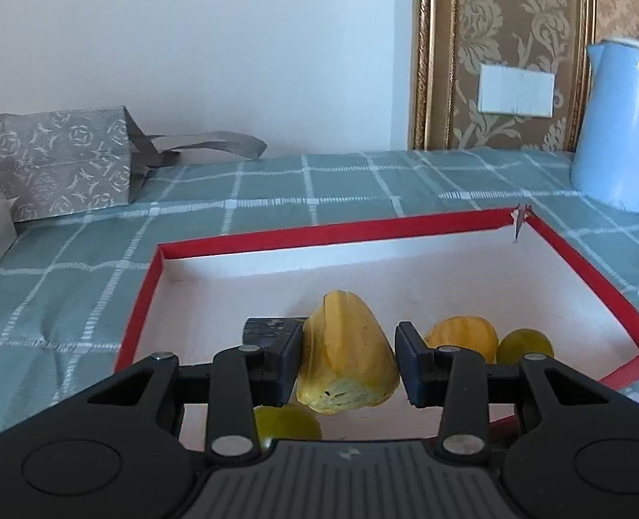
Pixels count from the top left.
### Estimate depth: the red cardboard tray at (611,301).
The camera is 22 cm from the red cardboard tray at (611,301).

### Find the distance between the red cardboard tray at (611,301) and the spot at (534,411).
I'd say 22 cm.

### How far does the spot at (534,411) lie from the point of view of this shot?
Estimated at 7 cm.

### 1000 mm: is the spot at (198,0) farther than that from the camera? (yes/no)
no

